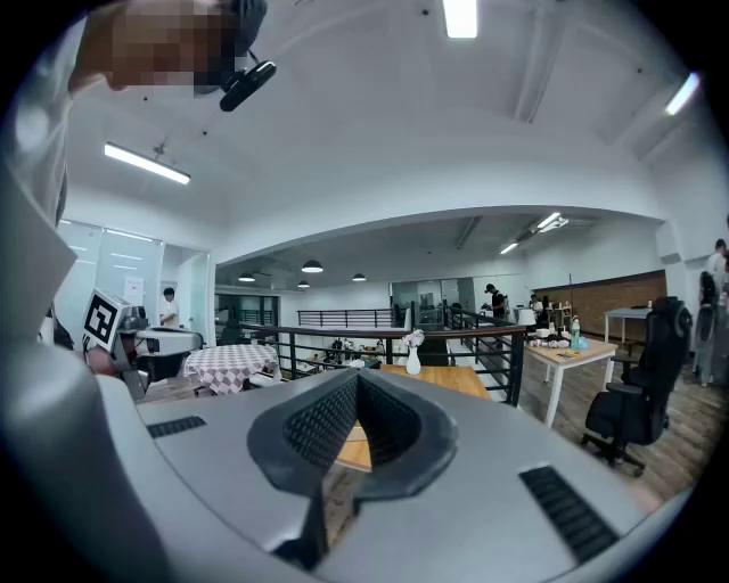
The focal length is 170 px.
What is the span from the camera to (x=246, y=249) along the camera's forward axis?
262.1 cm

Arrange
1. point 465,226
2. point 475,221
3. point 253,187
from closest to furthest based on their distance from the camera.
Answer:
1. point 253,187
2. point 475,221
3. point 465,226

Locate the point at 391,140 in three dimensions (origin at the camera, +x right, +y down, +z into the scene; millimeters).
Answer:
(388, -1875, 1799)

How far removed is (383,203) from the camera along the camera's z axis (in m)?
1.782

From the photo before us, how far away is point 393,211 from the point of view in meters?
1.731

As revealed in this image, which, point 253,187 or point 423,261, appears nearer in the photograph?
point 253,187

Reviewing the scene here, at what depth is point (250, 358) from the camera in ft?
5.105

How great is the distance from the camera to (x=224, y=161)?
206.5 centimetres

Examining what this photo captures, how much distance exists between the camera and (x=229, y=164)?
85.17 inches

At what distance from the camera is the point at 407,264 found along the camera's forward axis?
6307mm

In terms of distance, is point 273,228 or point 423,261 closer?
point 273,228

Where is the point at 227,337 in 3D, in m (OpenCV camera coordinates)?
(-2.171, 0.824, 2.331)

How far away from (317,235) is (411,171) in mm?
1371

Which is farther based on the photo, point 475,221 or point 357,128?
point 475,221

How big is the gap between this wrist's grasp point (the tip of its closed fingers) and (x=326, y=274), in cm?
743.2

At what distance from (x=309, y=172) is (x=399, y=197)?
146.8cm

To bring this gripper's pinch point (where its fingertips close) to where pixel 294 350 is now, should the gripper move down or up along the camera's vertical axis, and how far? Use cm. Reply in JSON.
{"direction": "down", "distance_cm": 79.8}

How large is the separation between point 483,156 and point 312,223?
2206 mm

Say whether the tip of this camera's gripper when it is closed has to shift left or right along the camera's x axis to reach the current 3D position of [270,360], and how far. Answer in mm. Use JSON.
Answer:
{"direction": "left", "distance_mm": 951}

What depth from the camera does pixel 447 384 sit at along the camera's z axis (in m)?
0.963

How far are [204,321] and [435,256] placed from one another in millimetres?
6930

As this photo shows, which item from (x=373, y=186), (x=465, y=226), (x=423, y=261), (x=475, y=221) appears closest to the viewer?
(x=373, y=186)

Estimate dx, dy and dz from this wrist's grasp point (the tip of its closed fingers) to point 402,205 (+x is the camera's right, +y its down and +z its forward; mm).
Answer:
(448, -918, 1595)

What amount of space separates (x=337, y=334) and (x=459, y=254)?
562.5 centimetres

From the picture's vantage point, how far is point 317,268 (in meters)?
4.062

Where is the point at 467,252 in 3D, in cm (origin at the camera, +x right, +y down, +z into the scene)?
(383.9, -125.5, 557.4)

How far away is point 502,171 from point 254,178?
150.93 inches
